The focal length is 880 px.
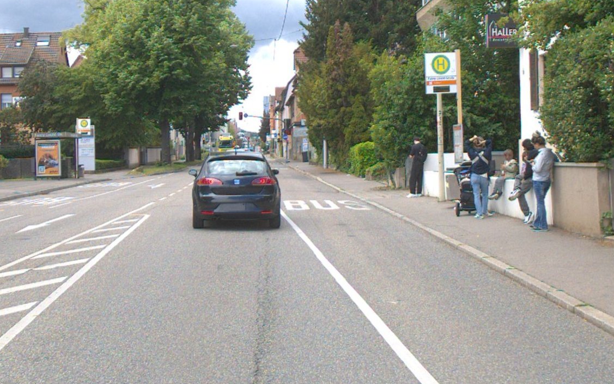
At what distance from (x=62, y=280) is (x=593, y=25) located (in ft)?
26.3

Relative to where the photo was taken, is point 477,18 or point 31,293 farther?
point 477,18

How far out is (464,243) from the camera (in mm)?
13531

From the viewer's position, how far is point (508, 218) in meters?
16.6

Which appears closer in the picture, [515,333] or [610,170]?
[515,333]

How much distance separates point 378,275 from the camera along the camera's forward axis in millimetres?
10216

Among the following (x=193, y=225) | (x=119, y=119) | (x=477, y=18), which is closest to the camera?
(x=193, y=225)

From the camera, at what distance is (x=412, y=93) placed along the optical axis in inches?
1188

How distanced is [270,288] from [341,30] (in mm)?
38593

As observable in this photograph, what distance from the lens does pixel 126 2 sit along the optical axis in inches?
2749

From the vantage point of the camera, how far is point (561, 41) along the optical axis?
1386 cm

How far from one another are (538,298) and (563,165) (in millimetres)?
6445

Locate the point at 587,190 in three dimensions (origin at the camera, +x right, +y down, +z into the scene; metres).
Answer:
(4.30, -0.03, 13.84)

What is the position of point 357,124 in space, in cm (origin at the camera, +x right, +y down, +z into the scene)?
(266, -339, 4633)

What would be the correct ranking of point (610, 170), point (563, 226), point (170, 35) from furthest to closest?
point (170, 35) > point (563, 226) > point (610, 170)

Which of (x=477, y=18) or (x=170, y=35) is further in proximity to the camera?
(x=170, y=35)

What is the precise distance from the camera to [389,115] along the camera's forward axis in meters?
30.8

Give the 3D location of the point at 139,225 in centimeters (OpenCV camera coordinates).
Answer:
(-321, 61, 1678)

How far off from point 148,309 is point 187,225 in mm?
8676

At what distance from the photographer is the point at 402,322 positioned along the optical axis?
7.44 meters

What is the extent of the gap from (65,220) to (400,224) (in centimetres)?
713

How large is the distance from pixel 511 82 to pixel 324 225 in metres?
17.5

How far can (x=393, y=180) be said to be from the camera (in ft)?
103
